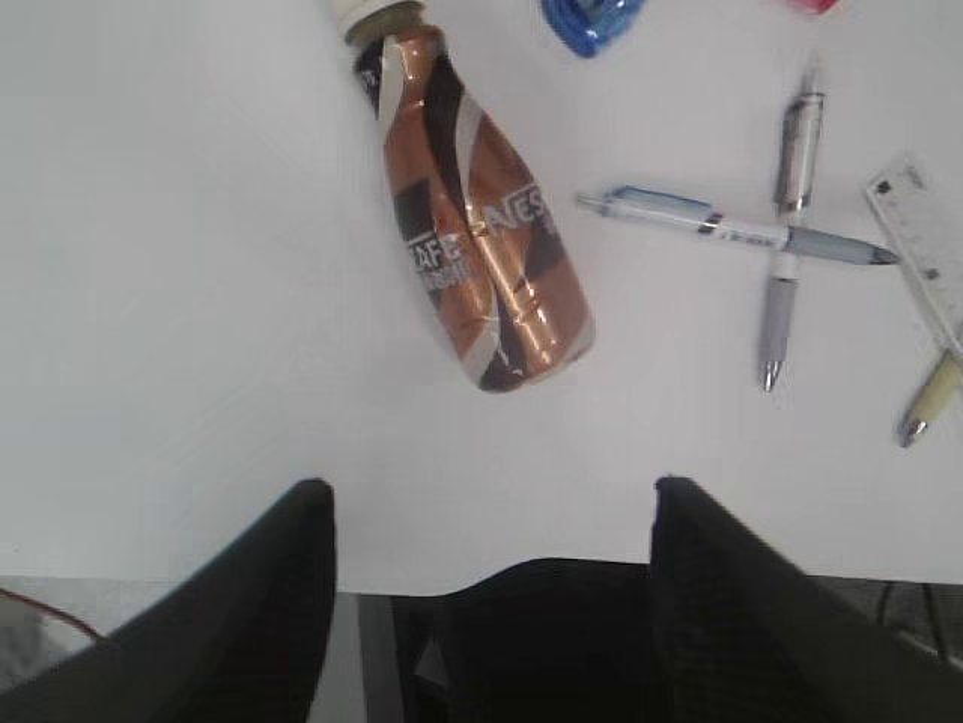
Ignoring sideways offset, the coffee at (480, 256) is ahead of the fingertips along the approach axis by 0.163 m.
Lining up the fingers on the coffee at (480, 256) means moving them 0.004 m left and 0.002 m up.
